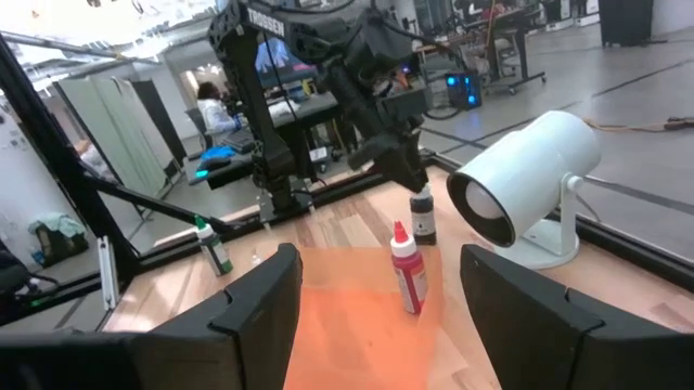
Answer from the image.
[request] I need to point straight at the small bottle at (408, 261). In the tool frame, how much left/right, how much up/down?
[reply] Right 6 cm / down 15 cm.
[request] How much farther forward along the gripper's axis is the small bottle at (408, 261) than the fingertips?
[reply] 25 cm.
